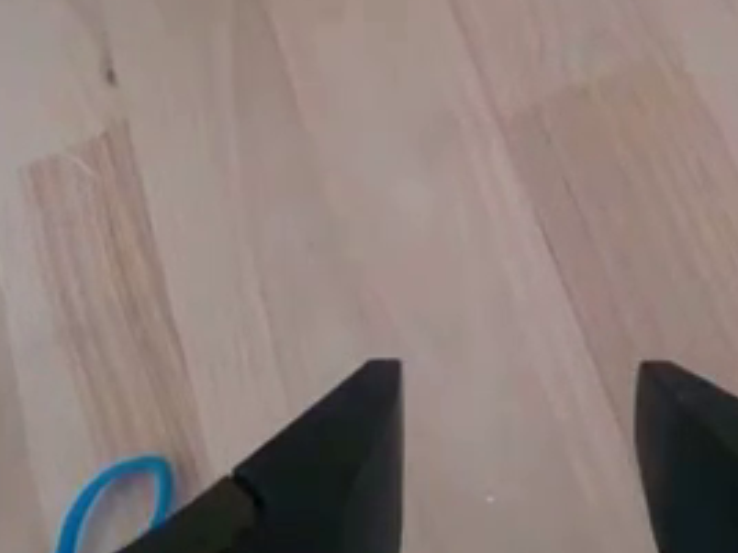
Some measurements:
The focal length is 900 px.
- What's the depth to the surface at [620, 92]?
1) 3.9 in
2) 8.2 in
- 2) 8.2 in
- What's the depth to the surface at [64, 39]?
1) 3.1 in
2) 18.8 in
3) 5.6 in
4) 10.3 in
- 4) 10.3 in
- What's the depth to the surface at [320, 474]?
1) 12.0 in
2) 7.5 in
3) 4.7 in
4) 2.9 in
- 4) 2.9 in
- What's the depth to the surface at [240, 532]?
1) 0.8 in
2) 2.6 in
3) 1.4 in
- 2) 2.6 in
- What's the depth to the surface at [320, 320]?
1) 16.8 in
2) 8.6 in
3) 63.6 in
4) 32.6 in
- 2) 8.6 in
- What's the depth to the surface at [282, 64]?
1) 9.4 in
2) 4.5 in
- 1) 9.4 in
